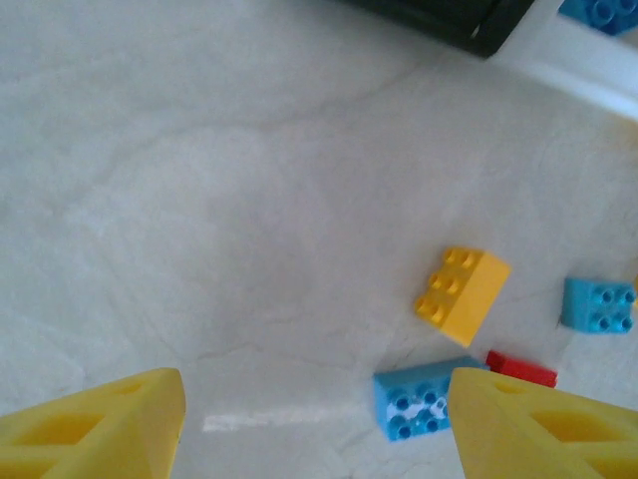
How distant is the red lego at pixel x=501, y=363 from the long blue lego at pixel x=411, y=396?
Around 0.062m.
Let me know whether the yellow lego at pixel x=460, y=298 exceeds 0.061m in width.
no
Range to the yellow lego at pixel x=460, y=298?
Close to 0.201m.
